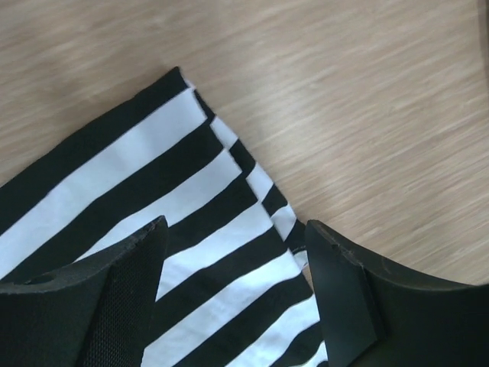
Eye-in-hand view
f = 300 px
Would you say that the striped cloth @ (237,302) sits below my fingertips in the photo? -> yes
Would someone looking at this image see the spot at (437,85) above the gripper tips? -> yes
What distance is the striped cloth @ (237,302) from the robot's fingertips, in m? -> 0.076 m
